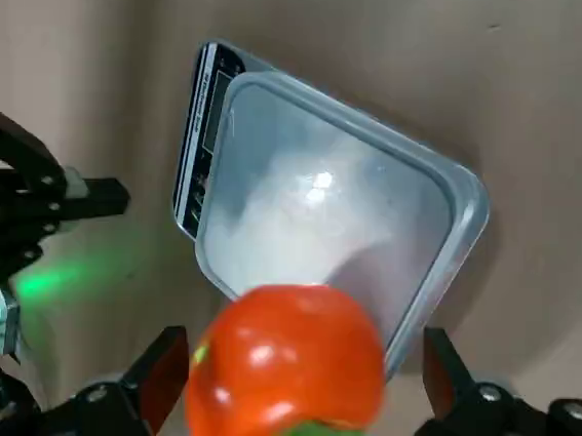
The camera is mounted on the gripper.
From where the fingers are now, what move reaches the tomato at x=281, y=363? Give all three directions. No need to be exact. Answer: Left 9 mm, down 7 mm and back 11 mm.
